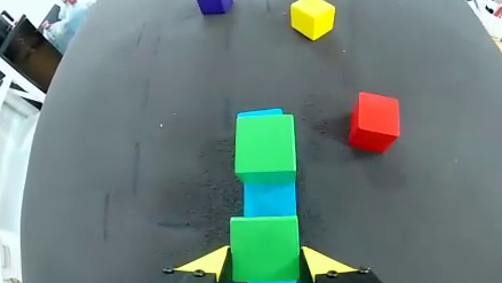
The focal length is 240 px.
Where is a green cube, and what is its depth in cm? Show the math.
Pixel: (264, 249)
Edge pixels: (230, 249), (299, 249)
Size in the image = 299 - 230 = 69 px
Real size ~ 3.0 cm
Depth = focal length * real size / size in the image = 240 * 3.0 / 69 = 10.4 cm
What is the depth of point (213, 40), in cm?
22.5
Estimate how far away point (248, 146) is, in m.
0.118
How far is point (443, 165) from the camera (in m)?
0.160
